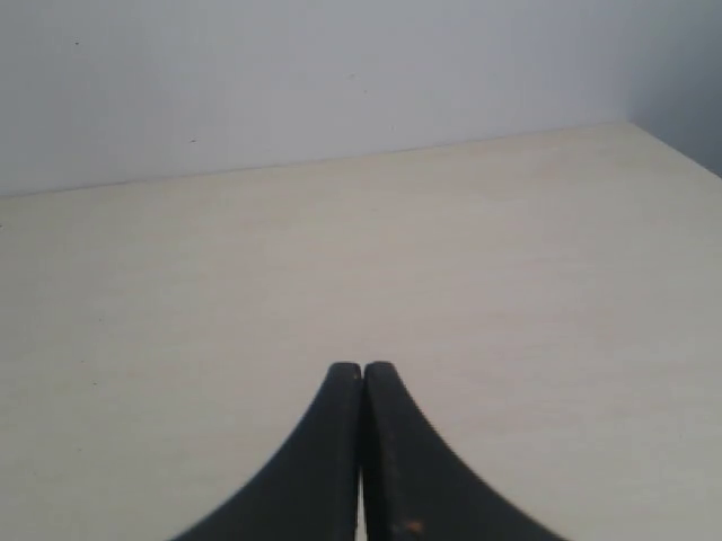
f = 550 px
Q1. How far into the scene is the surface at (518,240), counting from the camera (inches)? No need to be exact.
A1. Roughly 19in.

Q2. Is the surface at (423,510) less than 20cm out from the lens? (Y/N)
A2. Y

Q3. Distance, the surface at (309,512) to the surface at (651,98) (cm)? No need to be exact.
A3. That's roughly 74cm.

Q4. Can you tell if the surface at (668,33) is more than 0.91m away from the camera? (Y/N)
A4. N

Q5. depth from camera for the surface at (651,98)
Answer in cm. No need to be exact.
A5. Approximately 68cm.

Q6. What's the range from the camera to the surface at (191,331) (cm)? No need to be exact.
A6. I'd estimate 42cm.

